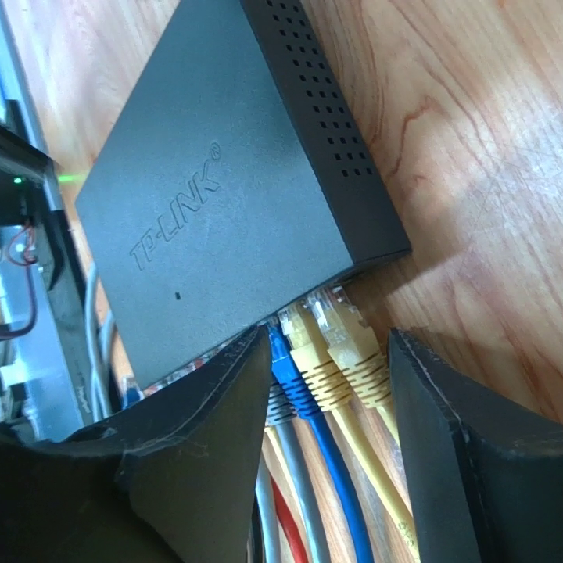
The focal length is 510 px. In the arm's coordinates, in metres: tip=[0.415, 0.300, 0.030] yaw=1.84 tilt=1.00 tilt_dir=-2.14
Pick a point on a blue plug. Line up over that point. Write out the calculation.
Blue plug: pixel (287, 363)
Where the gripper would land: (334, 337)
Gap right in the image ≈ -0.019 m
Gap up in the image ≈ -0.012 m
Image right, in the arm's axes = (cos(yaw), sin(yaw)) = (cos(1.84), sin(1.84)) = (-0.266, 0.964)
Image up, in the arm's axes = (-sin(yaw), cos(yaw)) = (-0.964, -0.266)
Move = gap right × image right + gap up × image up = -0.019 × (-0.266, 0.964) + (-0.012) × (-0.964, -0.266) = (0.017, -0.015) m
Goal = tip + move = (0.415, 0.300) + (0.017, -0.015) = (0.432, 0.285) m
Length of the move = √(0.017² + (-0.015)²) = 0.023 m
Lined up already (within 0.02 m)? 0.023 ≥ 0.02, so no
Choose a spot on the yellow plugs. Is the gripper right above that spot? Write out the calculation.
Yellow plugs: pixel (342, 341)
Where the gripper would land: (334, 337)
Gap right in the image ≈ 0.002 m
Gap up in the image ≈ -0.001 m
Image right, in the arm's axes = (cos(yaw), sin(yaw)) = (cos(1.84), sin(1.84)) = (-0.266, 0.964)
Image up, in the arm's axes = (-sin(yaw), cos(yaw)) = (-0.964, -0.266)
Move = gap right × image right + gap up × image up = 0.002 × (-0.266, 0.964) + (-0.001) × (-0.964, -0.266) = (0.000, 0.002) m
Goal = tip + move = (0.415, 0.300) + (0.000, 0.002) = (0.415, 0.302) m
Length of the move = √(0.000² + 0.002²) = 0.002 m
Lined up (within 0.02 m)? 0.002 < 0.02, so yes
